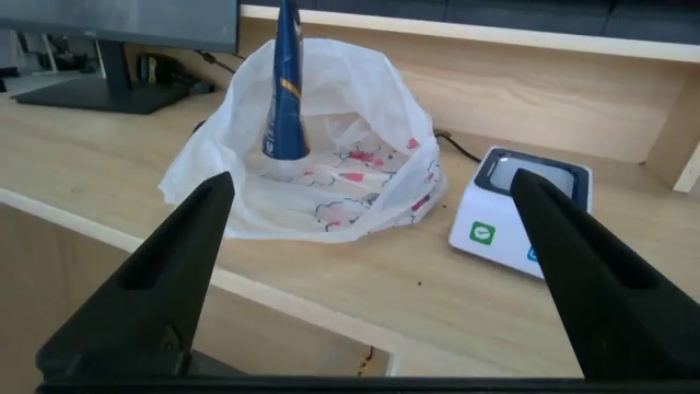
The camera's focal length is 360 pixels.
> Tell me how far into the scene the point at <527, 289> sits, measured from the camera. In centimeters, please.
around 29.3 centimeters
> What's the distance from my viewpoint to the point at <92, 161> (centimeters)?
around 43.6 centimeters
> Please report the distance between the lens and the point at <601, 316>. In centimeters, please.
around 7.8 centimeters
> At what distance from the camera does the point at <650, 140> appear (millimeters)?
around 562 millimeters
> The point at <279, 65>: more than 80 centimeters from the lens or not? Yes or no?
no
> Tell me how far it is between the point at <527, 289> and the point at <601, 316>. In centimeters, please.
around 23.9 centimeters
